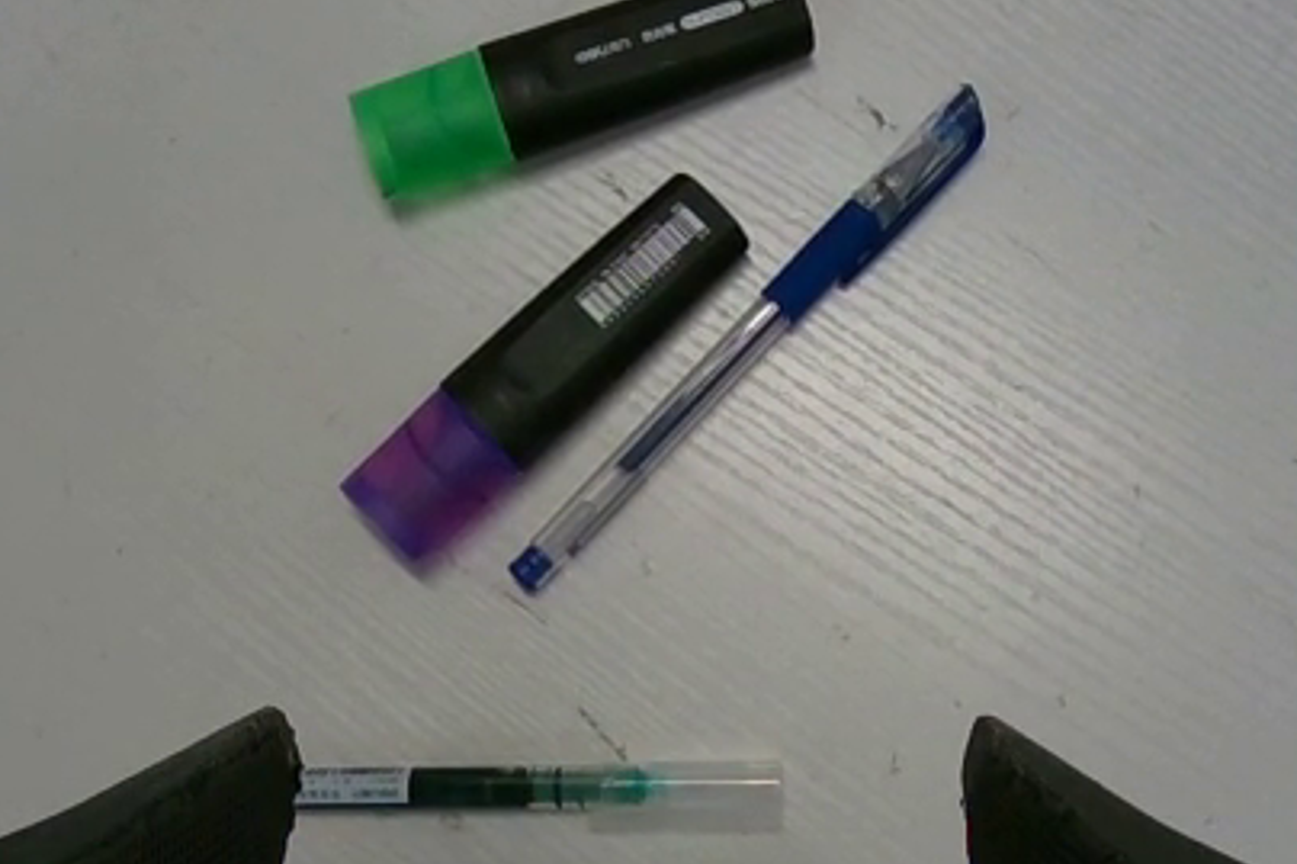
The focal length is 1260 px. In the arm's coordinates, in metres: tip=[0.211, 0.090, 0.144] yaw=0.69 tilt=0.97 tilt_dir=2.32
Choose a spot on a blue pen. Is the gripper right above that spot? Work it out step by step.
Blue pen: pixel (759, 329)
Where the gripper would land: (698, 728)
Offset right in the picture ~ 0.013 m
Offset up in the picture ~ 0.090 m
Picture right, in the arm's axes = (cos(yaw), sin(yaw)) = (cos(0.69), sin(0.69)) = (0.771, 0.637)
Picture up, in the arm's axes = (-sin(yaw), cos(yaw)) = (-0.637, 0.771)
Move = offset right * picture right + offset up * picture up = 0.013 * (0.771, 0.637) + 0.090 * (-0.637, 0.771) = (-0.047, 0.078) m
Goal = tip + move = (0.211, 0.090) + (-0.047, 0.078) = (0.164, 0.168) m
Distance to move = sqrt((-0.047)**2 + 0.078**2) = 0.091 m
Lined up (within 0.02 m)? 0.091 >= 0.02, so no
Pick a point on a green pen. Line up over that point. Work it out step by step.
Green pen: pixel (544, 785)
Where the gripper would land: (698, 728)
Offset right in the picture ~ -0.034 m
Offset up in the picture ~ -0.012 m
Picture right, in the arm's axes = (cos(yaw), sin(yaw)) = (cos(0.69), sin(0.69)) = (0.771, 0.637)
Picture up, in the arm's axes = (-sin(yaw), cos(yaw)) = (-0.637, 0.771)
Move = offset right * picture right + offset up * picture up = -0.034 * (0.771, 0.637) + (-0.012) * (-0.637, 0.771) = (-0.019, -0.031) m
Goal = tip + move = (0.211, 0.090) + (-0.019, -0.031) = (0.192, 0.059) m
Distance to move = sqrt((-0.019)**2 + (-0.031)**2) = 0.036 m
Already lined up (within 0.02 m)? 0.036 >= 0.02, so no
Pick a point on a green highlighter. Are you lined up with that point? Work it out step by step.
Green highlighter: pixel (582, 78)
Where the gripper would land: (698, 728)
Offset right in the picture ~ -0.027 m
Offset up in the picture ~ 0.144 m
Picture right, in the arm's axes = (cos(yaw), sin(yaw)) = (cos(0.69), sin(0.69)) = (0.771, 0.637)
Picture up, in the arm's axes = (-sin(yaw), cos(yaw)) = (-0.637, 0.771)
Move = offset right * picture right + offset up * picture up = -0.027 * (0.771, 0.637) + 0.144 * (-0.637, 0.771) = (-0.113, 0.094) m
Goal = tip + move = (0.211, 0.090) + (-0.113, 0.094) = (0.098, 0.184) m
Distance to move = sqrt((-0.113)**2 + 0.094**2) = 0.147 m
Lined up (within 0.02 m)? 0.147 >= 0.02, so no
